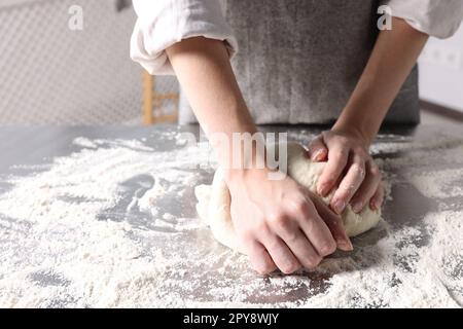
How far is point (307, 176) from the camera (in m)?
0.722
